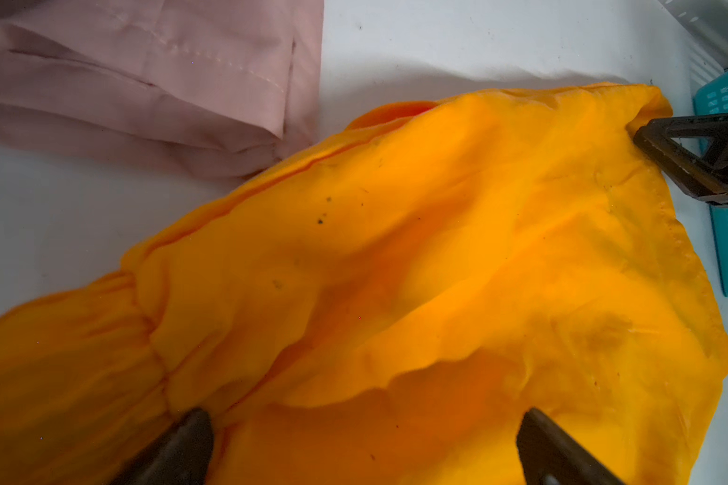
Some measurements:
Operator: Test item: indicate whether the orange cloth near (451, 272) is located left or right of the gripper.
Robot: right
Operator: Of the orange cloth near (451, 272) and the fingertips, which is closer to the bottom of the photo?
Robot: the fingertips
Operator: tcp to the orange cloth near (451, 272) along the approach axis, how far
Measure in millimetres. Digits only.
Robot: 57
